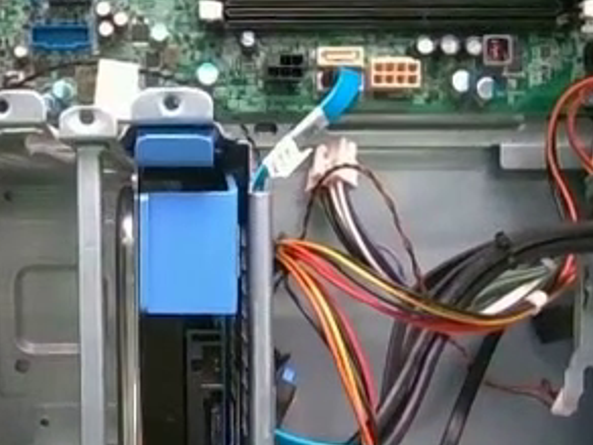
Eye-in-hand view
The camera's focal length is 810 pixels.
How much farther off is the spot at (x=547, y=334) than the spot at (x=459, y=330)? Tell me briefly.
by 0.072 metres

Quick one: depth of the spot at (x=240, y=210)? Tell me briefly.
It's roughly 0.182 metres from the lens.

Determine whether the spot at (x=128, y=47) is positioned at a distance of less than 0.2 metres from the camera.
nope

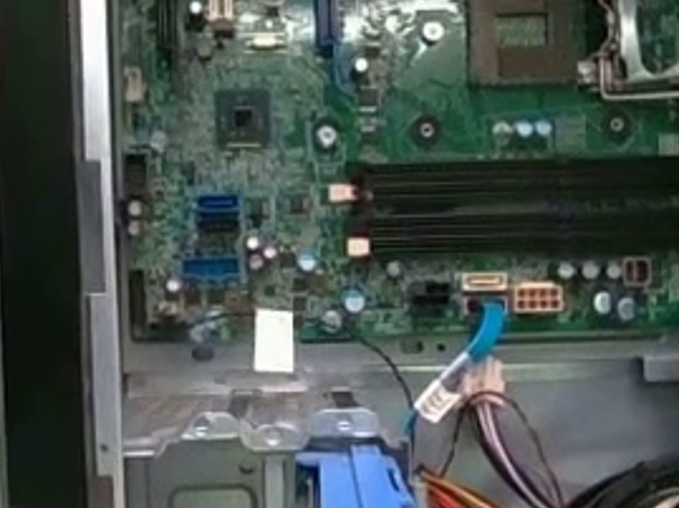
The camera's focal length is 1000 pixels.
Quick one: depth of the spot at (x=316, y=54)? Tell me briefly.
It's roughly 0.396 metres from the lens.

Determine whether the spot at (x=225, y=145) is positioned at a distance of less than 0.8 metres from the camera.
yep

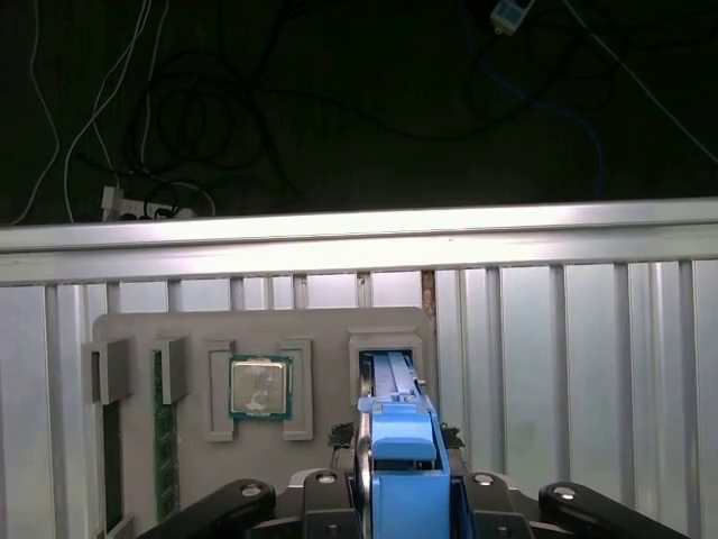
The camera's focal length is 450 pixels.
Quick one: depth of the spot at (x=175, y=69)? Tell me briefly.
It's roughly 1.114 metres from the lens.

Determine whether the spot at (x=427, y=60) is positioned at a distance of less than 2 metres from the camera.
yep

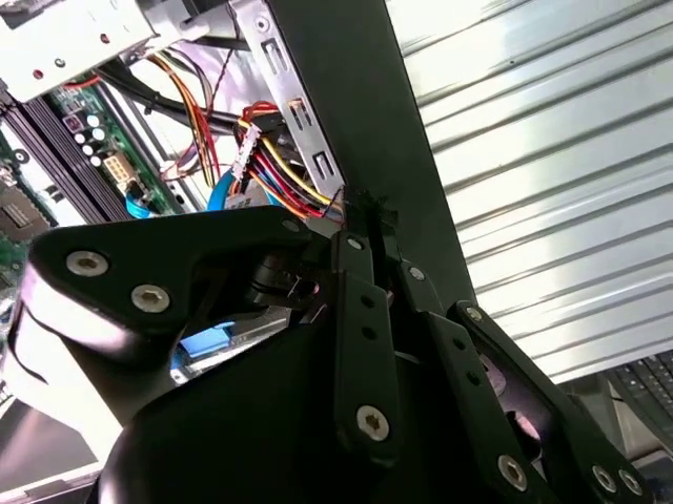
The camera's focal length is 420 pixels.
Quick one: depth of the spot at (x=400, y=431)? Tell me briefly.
It's roughly 0.065 metres from the lens.

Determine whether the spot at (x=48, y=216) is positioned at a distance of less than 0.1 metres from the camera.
nope

